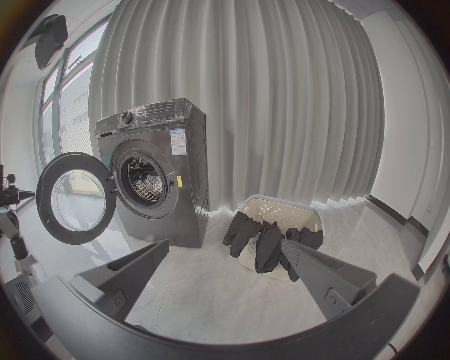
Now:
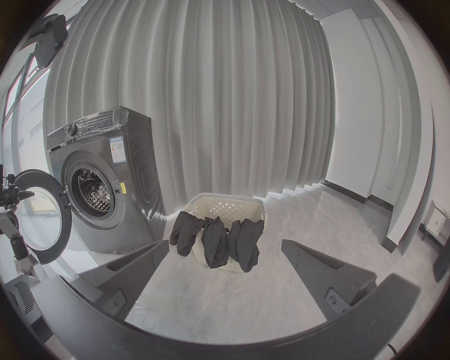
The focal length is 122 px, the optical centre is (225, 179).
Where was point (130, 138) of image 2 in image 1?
[191, 132]
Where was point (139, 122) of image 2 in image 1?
[198, 117]
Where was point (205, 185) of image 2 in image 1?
[252, 186]
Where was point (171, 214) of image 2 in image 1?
[213, 211]
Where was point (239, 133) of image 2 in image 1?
[292, 137]
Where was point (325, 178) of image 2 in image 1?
[370, 192]
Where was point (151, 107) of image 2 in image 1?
[206, 103]
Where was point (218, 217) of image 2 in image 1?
[275, 222]
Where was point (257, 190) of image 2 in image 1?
[302, 197]
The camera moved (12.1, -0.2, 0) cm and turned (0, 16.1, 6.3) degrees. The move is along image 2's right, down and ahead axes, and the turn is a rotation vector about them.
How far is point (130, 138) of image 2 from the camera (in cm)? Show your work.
Same point in image 1: (191, 132)
Lens distortion: too large to triangulate
Estimated depth ≈ 45.3 cm
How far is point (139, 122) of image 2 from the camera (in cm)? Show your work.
Same point in image 1: (198, 117)
Lens distortion: too large to triangulate
Estimated depth ≈ 54.9 cm
